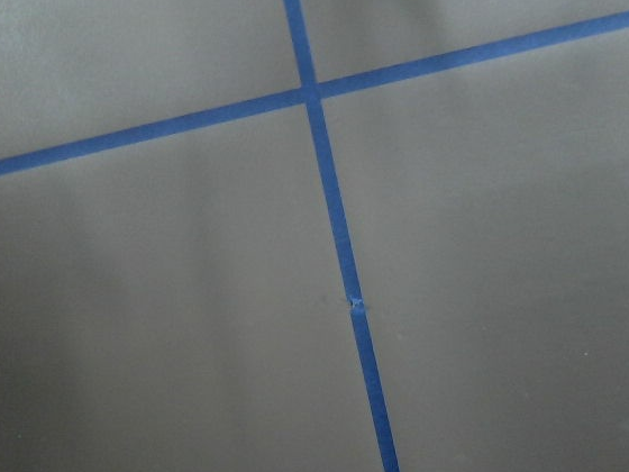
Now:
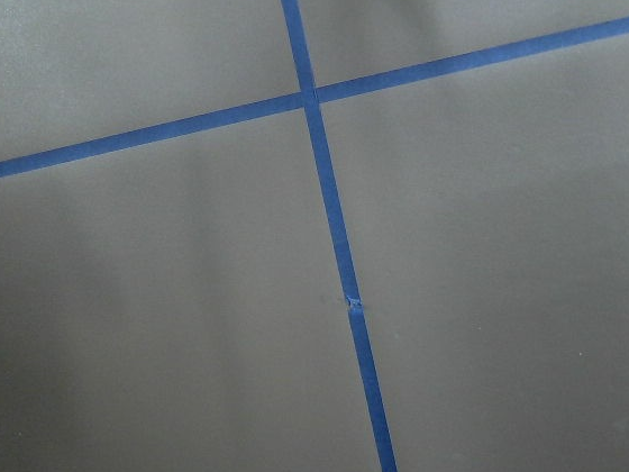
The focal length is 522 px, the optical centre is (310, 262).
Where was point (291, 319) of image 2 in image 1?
[292, 319]
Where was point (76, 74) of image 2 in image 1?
[73, 70]
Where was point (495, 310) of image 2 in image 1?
[500, 310]
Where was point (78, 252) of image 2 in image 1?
[76, 251]
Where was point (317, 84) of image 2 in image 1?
[318, 80]
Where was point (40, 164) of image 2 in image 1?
[37, 162]
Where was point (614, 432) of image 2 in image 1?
[621, 433]
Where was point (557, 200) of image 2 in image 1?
[564, 198]
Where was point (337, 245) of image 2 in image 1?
[339, 244]
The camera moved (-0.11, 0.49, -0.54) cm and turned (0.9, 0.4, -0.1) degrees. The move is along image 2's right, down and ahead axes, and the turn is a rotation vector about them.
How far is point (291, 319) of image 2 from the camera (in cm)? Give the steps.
In image 1: (292, 319)
Lens distortion: small
Corrected for the turn = (292, 319) rotated by (-0.9, -0.4, 0.1) degrees = (288, 327)
Disparity in y = 327 − 319 = 8 px, too small to triangulate
Depth ≈ 33.6 cm
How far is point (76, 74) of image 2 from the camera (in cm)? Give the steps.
In image 1: (73, 70)
Lens distortion: small
Corrected for the turn = (73, 70) rotated by (-0.9, -0.4, 0.1) degrees = (70, 78)
Disparity in x = 70 − 76 = -6 px, too small to triangulate
Depth ≈ 33.5 cm
